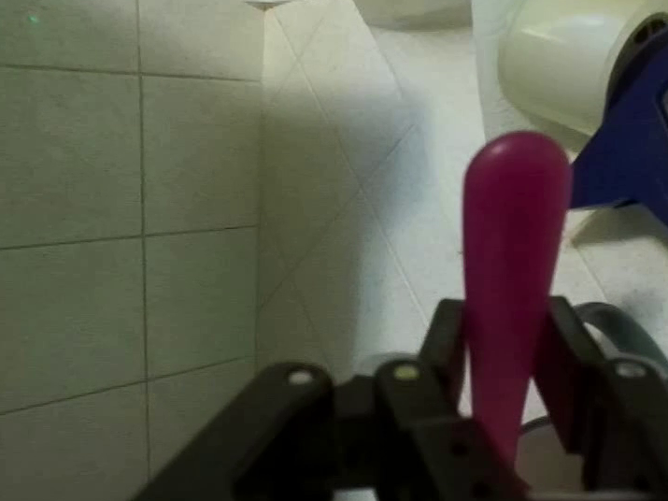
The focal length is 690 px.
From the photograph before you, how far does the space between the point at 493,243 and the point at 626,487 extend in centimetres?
5.7

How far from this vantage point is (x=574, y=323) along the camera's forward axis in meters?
0.155

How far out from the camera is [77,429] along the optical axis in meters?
0.484

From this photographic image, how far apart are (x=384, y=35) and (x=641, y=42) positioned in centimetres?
17.8

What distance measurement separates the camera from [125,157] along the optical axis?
1.528 feet

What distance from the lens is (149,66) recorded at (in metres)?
0.463

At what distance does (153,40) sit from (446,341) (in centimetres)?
37.2

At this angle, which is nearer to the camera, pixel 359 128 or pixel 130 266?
pixel 359 128

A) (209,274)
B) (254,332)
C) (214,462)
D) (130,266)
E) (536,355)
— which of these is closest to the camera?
(214,462)

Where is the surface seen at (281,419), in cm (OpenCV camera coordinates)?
(-0.8, 2.7, 11.1)

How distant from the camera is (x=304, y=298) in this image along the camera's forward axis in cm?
50.2

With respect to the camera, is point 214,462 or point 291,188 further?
point 291,188

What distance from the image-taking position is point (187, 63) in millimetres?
479

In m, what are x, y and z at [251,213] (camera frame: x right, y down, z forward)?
(-0.063, -0.028, 0.538)

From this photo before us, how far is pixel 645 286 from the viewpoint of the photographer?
0.959ft

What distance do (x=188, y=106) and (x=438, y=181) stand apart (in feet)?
0.656

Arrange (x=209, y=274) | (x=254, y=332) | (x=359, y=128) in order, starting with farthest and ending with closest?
(x=254, y=332), (x=209, y=274), (x=359, y=128)

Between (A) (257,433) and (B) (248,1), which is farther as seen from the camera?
(B) (248,1)

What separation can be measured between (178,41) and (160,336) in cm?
20.8

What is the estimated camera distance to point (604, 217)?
1.000 ft

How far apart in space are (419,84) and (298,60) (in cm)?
12.6

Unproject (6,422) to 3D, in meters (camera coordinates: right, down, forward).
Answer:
(-0.212, 0.112, 0.453)

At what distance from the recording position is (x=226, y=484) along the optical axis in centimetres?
9.5
